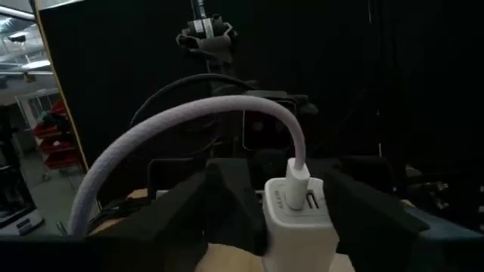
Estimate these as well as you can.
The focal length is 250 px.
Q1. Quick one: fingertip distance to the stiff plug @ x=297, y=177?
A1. 1.4 cm

